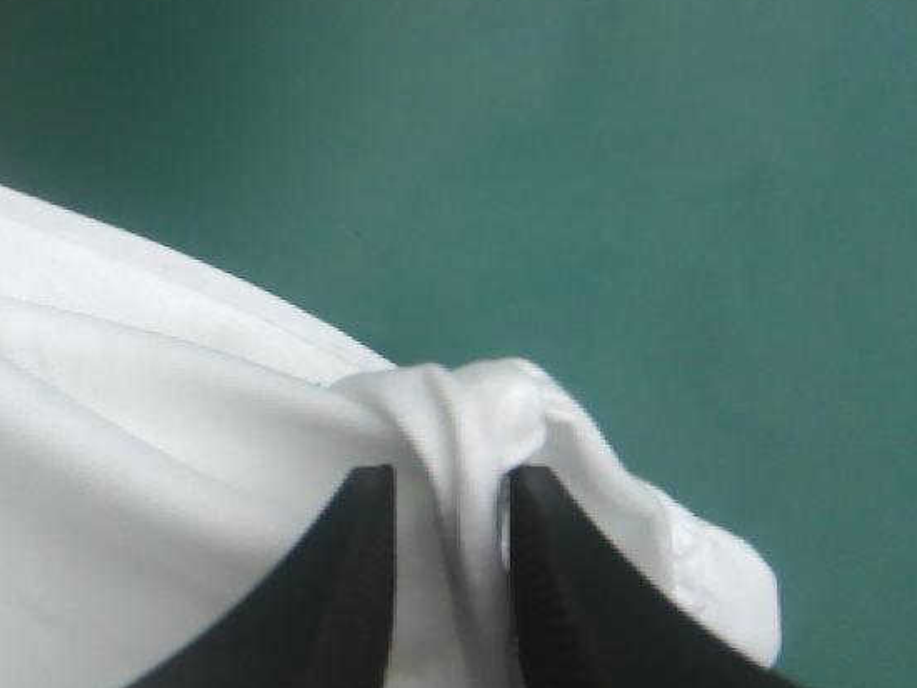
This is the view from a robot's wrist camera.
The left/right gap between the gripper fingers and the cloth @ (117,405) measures 63 mm to the left.
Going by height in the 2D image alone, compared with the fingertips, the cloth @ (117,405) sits higher.
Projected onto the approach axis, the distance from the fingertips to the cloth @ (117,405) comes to 41 mm.
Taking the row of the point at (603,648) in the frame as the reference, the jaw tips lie above it.
